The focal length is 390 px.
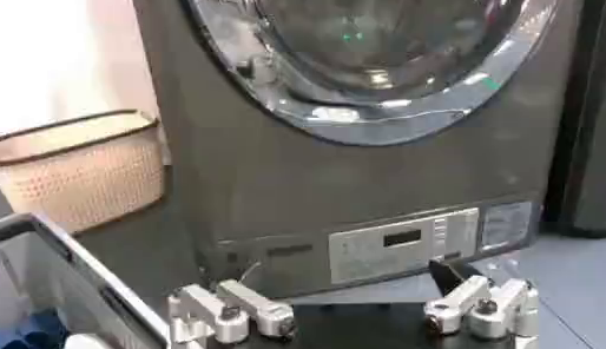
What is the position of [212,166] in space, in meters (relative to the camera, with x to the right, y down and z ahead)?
(-0.131, -0.011, 0.586)

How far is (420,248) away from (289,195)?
269 millimetres

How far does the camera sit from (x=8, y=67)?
4.159 ft

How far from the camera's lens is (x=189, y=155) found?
578mm

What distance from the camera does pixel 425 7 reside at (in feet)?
1.838

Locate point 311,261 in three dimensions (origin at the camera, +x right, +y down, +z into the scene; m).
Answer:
(0.017, 0.150, 0.675)

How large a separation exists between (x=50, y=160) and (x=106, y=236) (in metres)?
0.214

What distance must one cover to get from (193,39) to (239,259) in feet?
1.148

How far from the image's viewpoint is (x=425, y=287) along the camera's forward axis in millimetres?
692

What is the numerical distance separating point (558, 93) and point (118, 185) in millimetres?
987

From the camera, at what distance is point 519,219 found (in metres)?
0.725

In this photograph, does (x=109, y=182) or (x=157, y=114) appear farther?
(x=157, y=114)

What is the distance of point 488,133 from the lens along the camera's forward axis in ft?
2.093

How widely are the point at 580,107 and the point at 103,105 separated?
136.7 centimetres

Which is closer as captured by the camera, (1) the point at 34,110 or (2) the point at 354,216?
(2) the point at 354,216

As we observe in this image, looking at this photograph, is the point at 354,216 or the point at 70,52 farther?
the point at 70,52

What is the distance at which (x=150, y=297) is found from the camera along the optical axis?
0.749 metres

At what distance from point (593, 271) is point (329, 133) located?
56.7 cm

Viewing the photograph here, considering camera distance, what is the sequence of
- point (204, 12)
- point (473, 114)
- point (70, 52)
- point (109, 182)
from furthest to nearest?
point (70, 52) → point (109, 182) → point (473, 114) → point (204, 12)

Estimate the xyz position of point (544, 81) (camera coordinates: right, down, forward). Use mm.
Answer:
(403, -155, 619)

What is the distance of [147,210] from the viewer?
1089 mm

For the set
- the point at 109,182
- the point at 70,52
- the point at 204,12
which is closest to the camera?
the point at 204,12

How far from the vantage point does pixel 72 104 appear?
4.389 ft
